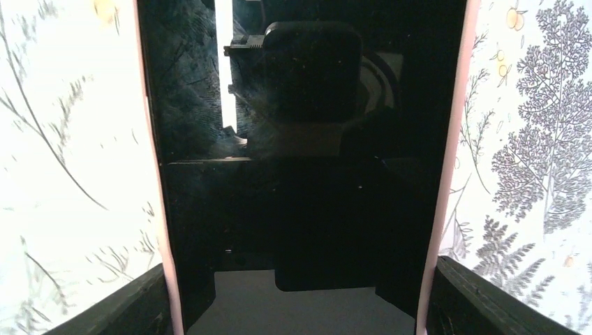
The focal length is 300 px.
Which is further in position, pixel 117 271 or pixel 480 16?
pixel 480 16

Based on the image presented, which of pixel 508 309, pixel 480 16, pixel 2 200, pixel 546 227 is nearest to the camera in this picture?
pixel 508 309

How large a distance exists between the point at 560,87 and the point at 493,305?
205 mm

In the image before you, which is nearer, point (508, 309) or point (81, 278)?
point (508, 309)

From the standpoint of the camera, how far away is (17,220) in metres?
0.104

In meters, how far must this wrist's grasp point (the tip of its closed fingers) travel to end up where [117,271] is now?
0.076

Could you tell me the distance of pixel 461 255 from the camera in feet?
0.597

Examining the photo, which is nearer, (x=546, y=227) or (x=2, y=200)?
(x=2, y=200)

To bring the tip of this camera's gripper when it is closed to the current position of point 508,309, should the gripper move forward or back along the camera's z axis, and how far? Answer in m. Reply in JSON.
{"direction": "back", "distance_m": 0.034}

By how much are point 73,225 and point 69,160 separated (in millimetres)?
24

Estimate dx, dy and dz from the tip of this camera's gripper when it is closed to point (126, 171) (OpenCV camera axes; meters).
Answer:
(-0.068, -0.033, 0.019)

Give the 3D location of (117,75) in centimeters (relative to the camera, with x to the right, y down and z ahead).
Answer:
(-6.6, -3.5, 11.0)

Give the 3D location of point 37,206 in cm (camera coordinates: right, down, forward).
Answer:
(-9.3, 1.3, 10.6)

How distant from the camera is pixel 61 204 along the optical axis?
108 mm

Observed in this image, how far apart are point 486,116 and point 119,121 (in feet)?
0.625

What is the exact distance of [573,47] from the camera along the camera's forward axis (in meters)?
0.195

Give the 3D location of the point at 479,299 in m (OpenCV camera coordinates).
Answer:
(0.041, 0.029, 0.066)

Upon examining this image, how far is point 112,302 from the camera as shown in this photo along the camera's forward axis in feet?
0.221

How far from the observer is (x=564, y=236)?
0.710 ft

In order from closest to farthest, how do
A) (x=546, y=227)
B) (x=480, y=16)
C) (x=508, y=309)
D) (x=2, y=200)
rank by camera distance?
(x=508, y=309)
(x=2, y=200)
(x=480, y=16)
(x=546, y=227)

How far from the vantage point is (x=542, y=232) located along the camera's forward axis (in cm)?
20.7

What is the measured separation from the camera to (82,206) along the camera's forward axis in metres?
0.111

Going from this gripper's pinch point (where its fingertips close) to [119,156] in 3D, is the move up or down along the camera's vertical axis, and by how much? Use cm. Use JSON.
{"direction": "up", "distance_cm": 3.9}

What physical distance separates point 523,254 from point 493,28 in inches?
5.84

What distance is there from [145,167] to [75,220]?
0.031 m

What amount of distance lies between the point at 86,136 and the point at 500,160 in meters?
0.216

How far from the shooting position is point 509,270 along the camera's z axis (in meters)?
0.199
